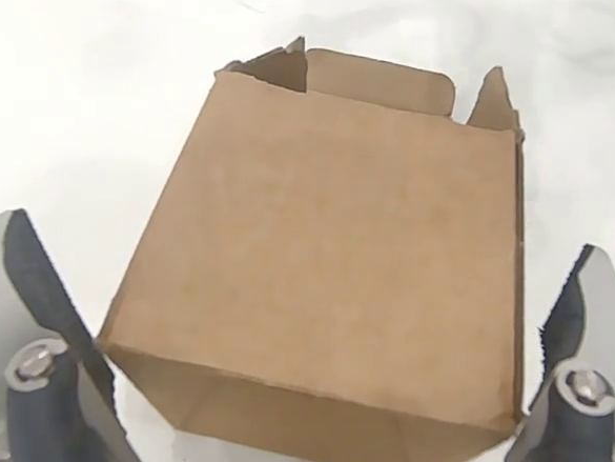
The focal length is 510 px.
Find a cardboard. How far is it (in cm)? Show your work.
Location: (320, 293)
Endpoints: (144, 232), (520, 284)
Size in the image = √((520 − 144)² + (284 − 232)²) = 380 px
Actual size ≈ 8.2 cm
Distance from the camera = focal length × actual size ÷ size in the image = 510 × 8.2 ÷ 380 = 11.0 cm
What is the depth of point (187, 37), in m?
0.267
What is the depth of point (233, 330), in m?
0.096
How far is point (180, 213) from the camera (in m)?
0.113
